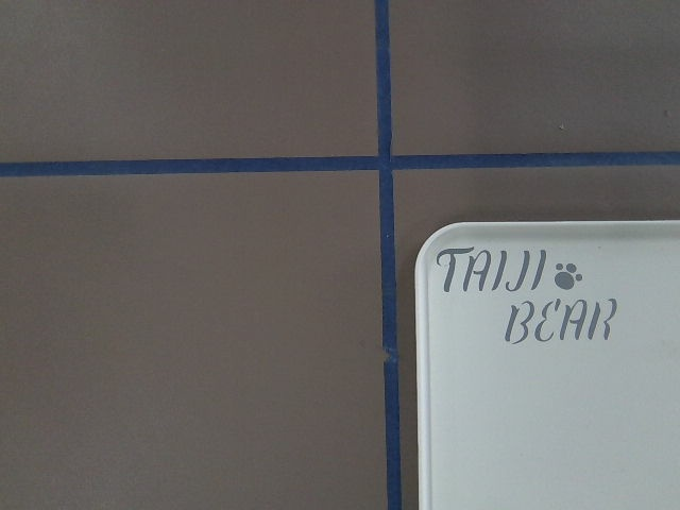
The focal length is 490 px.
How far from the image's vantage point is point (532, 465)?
351mm

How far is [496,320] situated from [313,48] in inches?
9.20

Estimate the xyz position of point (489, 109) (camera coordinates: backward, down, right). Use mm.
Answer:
(-356, -106, 107)

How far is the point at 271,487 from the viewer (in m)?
0.35

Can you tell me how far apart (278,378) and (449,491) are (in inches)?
5.70

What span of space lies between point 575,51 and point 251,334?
31.0 cm

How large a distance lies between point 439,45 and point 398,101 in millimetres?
50

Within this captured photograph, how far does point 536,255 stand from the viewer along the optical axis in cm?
35.3

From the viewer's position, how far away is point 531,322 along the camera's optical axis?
1.158ft

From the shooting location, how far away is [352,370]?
351 millimetres

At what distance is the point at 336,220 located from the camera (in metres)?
0.35

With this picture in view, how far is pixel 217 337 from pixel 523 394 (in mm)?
221

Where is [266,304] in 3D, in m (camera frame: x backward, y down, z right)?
(-0.350, 0.033, -0.053)

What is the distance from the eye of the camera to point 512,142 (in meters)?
0.36

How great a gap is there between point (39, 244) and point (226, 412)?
0.18 metres

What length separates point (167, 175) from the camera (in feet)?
1.15

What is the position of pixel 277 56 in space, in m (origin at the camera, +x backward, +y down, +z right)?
(-0.352, -0.143, -0.045)

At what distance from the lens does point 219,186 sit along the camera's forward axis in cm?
35.0
